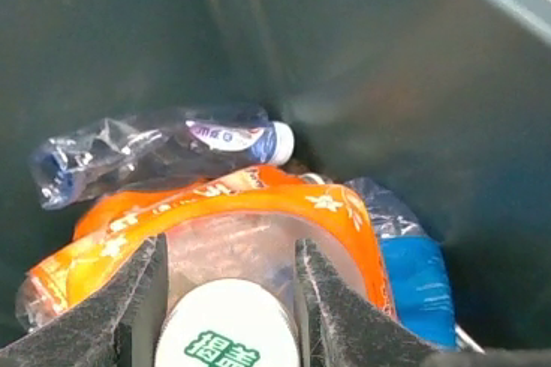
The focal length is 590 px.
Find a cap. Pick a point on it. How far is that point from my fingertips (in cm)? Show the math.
Where the fingertips would meet: pixel (239, 253), depth ≈ 14.9 cm
Cap: pixel (225, 358), depth ≈ 11.2 cm
Ahead = object depth - fingertip depth = 11.2 - 14.9 = -3.7 cm
Right of the fingertips ≈ -0.1 cm
Down from the fingertips ≈ 1.5 cm
Straight-line distance = √(ahead² + right² + down²) = √((-3.7)² + (-0.1)² + 1.5²) = 4.0 cm
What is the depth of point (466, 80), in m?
0.207
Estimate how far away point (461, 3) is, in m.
0.185
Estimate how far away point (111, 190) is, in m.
0.331
